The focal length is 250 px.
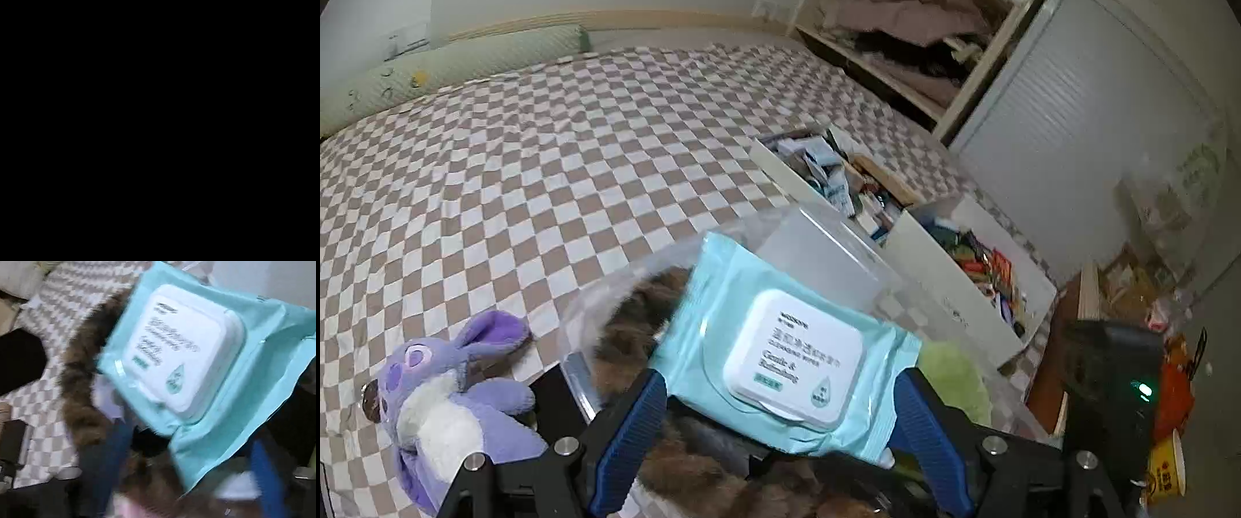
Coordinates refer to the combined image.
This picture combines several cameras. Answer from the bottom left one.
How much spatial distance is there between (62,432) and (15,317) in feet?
2.726

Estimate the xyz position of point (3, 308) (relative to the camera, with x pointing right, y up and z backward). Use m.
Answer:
(-0.776, 0.367, -1.048)

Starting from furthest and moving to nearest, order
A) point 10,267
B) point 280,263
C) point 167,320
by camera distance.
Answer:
1. point 10,267
2. point 167,320
3. point 280,263

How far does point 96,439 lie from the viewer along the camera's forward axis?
6.32 inches

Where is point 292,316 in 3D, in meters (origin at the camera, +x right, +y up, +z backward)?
(0.061, 0.032, -0.101)

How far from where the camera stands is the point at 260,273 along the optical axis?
116mm

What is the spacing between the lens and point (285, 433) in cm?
14.3

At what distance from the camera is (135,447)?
16.8cm

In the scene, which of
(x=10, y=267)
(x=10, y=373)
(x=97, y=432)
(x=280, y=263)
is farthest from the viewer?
(x=10, y=267)

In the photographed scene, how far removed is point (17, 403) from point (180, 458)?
2.479 ft

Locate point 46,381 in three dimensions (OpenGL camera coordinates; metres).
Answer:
(-0.324, 0.015, -0.692)

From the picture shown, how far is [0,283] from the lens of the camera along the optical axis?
945 millimetres

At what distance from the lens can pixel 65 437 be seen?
541 millimetres

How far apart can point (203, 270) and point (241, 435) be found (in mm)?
484

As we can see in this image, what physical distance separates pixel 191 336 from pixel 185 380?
0.023 m

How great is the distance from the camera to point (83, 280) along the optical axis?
0.854 m

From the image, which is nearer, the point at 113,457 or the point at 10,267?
the point at 113,457

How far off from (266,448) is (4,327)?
4.384 ft

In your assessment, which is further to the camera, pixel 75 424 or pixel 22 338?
pixel 75 424

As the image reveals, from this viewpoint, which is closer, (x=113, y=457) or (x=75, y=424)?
(x=113, y=457)

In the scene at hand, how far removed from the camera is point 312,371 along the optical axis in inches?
6.34

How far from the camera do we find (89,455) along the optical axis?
0.314ft

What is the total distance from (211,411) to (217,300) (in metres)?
0.059
